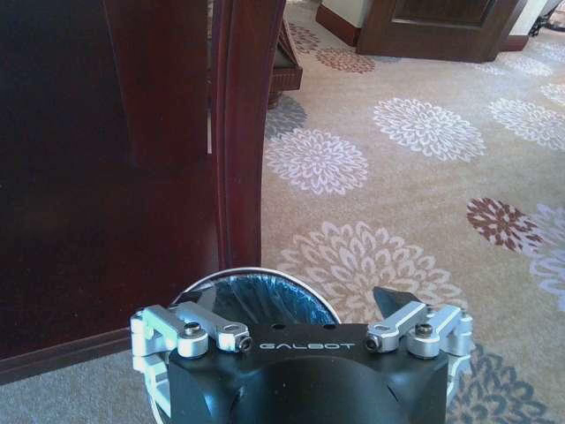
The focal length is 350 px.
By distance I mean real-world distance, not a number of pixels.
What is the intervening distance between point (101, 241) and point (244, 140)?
1.331 ft

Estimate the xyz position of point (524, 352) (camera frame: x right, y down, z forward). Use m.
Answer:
(0.505, 0.283, 0.703)

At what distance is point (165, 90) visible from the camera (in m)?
0.738

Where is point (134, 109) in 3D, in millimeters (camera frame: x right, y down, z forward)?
(-313, -226, 745)

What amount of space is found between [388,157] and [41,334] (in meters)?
1.014

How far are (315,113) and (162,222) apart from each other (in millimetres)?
761

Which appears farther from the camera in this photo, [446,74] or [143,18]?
[446,74]

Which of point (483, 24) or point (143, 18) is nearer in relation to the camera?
point (143, 18)

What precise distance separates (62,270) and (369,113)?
1133 millimetres

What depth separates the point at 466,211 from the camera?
3.252ft

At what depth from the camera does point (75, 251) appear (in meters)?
0.652

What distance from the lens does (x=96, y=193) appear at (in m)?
0.747

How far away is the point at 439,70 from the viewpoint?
177.4cm

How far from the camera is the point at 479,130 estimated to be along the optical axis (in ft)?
4.457

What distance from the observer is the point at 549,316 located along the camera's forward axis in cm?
77.2

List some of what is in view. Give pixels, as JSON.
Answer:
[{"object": "trash bin", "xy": [257, 296]}]

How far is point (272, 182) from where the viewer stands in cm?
96.2

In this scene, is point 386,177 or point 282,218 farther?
point 386,177
